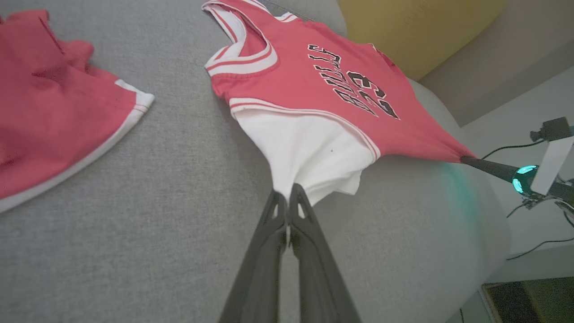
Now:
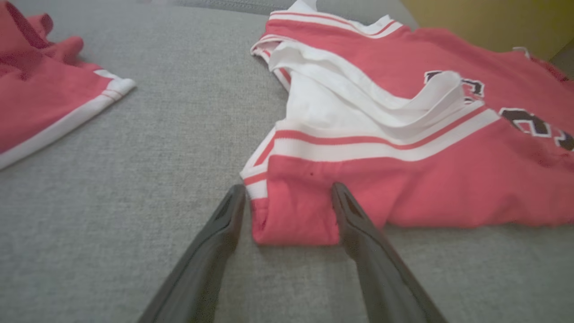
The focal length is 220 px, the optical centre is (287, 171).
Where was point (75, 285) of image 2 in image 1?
[168, 242]
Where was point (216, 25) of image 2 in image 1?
[194, 27]
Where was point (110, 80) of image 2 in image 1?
[134, 93]
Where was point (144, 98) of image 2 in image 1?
[164, 110]
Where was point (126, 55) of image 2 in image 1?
[129, 61]
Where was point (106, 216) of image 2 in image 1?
[172, 202]
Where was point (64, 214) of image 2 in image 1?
[144, 202]
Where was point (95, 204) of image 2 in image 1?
[162, 195]
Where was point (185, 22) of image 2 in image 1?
[165, 18]
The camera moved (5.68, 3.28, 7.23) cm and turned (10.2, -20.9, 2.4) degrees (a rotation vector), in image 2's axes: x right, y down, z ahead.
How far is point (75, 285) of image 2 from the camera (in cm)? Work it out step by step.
In image 1: (168, 242)
Lens distortion: too large to triangulate
Estimated depth ~ 7.6 cm
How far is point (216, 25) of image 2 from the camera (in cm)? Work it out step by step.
In image 1: (194, 27)
Lens distortion: small
Without the rotation = (194, 27) rotated by (-10.2, 20.9, -2.4) degrees = (279, 88)
Parallax in x = 279 - 216 = 63 px
Pixels from centre = 279 - 287 = -8 px
Depth = (focal length * move right - pixels from centre * move ahead) / parallax = (220 * 5.68 - (-8) * 7.23) / 63 = (1249.6 - (-57.84)) / 63 = 1307.44 / 63 = 20.8 cm
